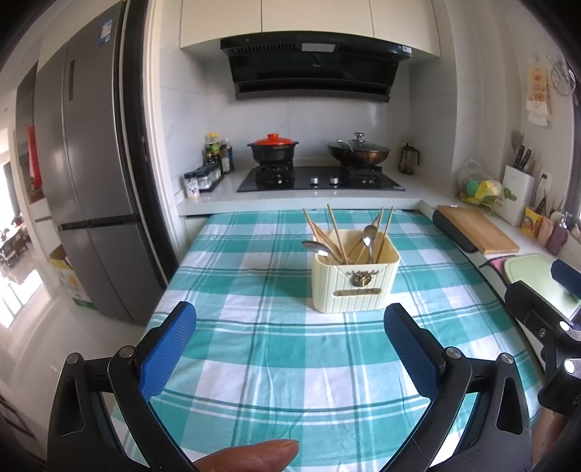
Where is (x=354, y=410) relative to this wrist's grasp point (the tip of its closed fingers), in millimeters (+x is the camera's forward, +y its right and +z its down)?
(125, 98, 219)

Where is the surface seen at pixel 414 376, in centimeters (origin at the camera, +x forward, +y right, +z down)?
(7.0, 5.2, 5.6)

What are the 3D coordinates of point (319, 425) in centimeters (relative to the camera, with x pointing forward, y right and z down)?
(24.2, 4.4, 26.6)

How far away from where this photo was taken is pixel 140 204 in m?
0.759

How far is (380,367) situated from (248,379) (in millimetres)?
222

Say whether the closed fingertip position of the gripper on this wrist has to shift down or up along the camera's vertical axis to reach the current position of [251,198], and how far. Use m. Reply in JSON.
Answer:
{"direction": "up", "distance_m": 0.198}

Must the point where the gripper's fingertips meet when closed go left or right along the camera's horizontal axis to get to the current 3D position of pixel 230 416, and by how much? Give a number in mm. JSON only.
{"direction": "left", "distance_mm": 88}

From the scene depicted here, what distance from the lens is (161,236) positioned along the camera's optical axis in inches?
32.84

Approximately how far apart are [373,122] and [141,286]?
163.1 cm

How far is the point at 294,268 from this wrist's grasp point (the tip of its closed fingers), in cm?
43.6

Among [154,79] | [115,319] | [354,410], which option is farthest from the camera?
[115,319]

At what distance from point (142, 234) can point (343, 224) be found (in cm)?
83.1

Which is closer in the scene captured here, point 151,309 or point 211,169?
point 211,169

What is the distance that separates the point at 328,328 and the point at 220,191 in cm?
76.9

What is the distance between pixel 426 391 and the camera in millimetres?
59

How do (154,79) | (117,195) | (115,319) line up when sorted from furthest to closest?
(115,319), (117,195), (154,79)

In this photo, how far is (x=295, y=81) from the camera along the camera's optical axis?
962mm

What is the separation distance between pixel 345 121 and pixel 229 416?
1.411 meters

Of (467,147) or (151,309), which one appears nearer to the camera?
(467,147)

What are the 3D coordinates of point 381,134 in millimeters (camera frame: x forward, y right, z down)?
(1200, 577, -664)

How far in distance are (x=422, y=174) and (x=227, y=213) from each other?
3.540 ft

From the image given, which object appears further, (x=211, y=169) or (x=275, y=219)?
(x=211, y=169)

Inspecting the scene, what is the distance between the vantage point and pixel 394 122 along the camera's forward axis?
1155 millimetres

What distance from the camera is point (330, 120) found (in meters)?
1.177

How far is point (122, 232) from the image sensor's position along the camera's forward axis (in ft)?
2.730

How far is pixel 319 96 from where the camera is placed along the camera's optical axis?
1045mm

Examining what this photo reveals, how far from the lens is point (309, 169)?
1205 millimetres
